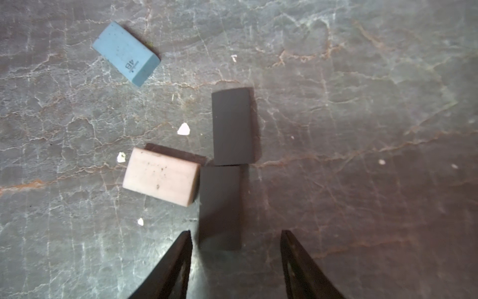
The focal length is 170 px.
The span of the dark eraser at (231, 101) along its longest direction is 0.044m.
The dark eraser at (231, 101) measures 0.024m across.
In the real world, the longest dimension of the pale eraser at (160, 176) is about 0.046m.
